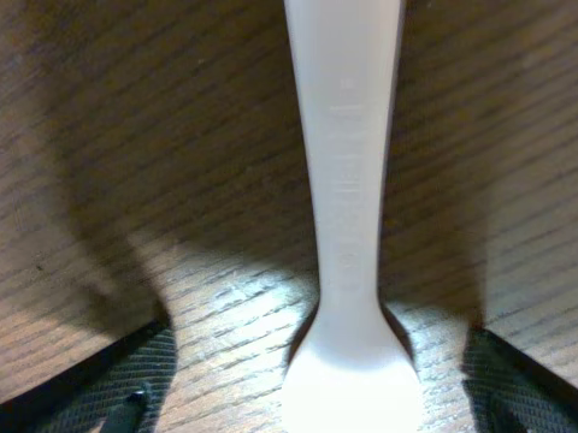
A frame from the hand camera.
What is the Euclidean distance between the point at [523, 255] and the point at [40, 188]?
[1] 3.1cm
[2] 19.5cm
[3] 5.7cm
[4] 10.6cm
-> [4]
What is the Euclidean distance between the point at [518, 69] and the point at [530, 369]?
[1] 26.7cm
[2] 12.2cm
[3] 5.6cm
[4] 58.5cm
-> [3]
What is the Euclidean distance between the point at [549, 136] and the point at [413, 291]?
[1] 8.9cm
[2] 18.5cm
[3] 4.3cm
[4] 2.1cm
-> [3]
